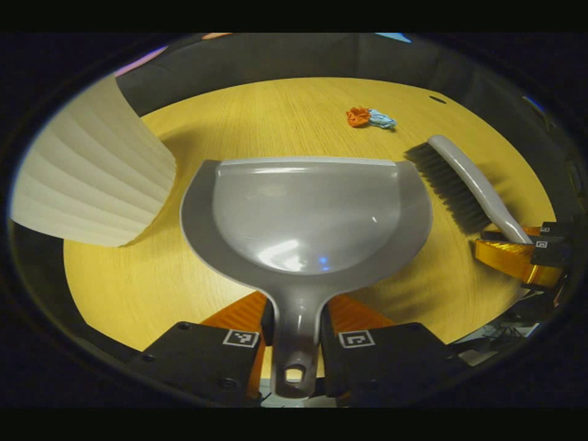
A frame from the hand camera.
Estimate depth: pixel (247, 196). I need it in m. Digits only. 0.179
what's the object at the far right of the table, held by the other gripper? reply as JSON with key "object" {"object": "hand brush with dark bristles"}
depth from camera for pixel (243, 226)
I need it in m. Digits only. 0.167
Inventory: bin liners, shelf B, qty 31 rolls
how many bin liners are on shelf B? 31 rolls
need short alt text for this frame Wrist-camera view of a robot sweeping setup, with a grey dustpan and a brush held over a wooden table with crumpled scraps on it.
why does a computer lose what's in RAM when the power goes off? Ordinary RAM is volatile, so it needs power to keep its data.
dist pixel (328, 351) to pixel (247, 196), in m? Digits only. 0.157
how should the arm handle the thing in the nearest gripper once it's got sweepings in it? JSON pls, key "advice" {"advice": "Grip it firmly by the handle and keep it level or tilted slightly back so nothing slides off the front edge."}
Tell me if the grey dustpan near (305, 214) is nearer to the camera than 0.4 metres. Yes
